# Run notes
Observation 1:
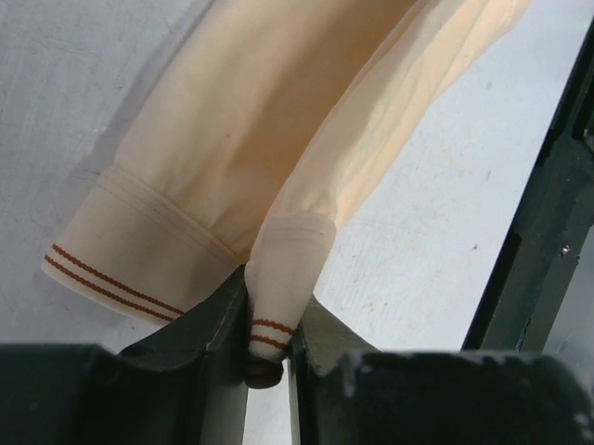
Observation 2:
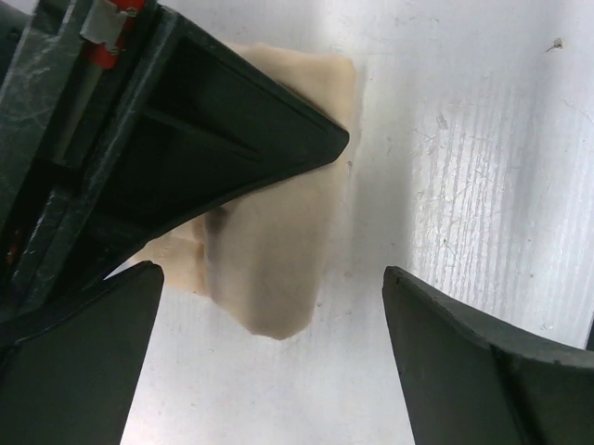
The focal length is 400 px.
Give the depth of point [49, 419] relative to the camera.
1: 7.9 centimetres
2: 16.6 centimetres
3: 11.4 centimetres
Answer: 1
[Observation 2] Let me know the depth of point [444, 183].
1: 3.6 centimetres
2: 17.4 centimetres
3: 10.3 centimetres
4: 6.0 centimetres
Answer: 2
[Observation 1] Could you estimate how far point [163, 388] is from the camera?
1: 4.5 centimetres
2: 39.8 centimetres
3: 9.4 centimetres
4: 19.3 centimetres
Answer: 1
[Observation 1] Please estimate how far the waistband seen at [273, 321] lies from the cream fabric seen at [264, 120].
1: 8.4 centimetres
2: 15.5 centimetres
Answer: 1
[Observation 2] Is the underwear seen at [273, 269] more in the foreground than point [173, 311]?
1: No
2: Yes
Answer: 2
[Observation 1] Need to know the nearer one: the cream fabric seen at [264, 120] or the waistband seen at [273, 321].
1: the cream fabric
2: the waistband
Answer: 2
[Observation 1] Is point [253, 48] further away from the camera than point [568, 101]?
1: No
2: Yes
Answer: 1
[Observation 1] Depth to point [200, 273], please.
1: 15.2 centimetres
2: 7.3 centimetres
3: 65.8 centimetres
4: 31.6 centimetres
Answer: 1
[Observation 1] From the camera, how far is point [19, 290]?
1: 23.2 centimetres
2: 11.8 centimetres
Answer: 2
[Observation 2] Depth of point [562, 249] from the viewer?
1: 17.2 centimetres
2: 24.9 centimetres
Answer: 1
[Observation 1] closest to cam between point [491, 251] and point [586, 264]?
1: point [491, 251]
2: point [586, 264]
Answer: 1
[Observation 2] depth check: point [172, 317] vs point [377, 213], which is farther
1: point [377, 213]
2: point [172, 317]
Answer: 2
